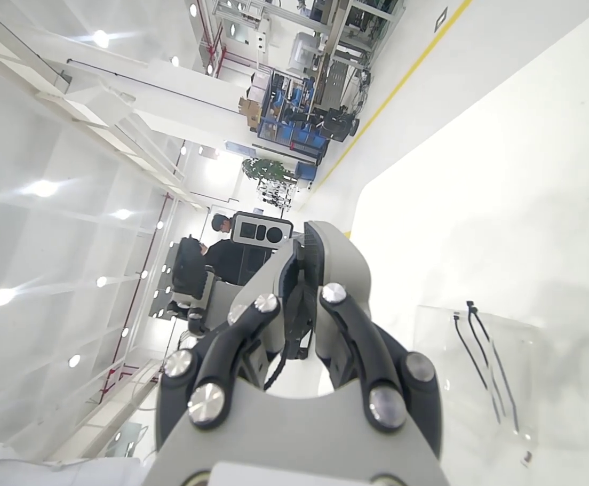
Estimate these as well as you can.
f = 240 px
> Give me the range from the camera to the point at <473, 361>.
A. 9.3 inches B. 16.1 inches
A. 9.3 inches
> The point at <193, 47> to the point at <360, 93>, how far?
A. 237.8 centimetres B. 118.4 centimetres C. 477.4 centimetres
C. 477.4 centimetres
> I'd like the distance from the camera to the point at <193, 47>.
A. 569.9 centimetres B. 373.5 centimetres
A. 569.9 centimetres
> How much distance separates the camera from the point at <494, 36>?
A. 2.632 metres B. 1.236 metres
B. 1.236 metres
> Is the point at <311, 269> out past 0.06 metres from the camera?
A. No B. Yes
B. Yes
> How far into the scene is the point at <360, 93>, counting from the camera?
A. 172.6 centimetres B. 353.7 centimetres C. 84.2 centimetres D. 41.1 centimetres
B. 353.7 centimetres
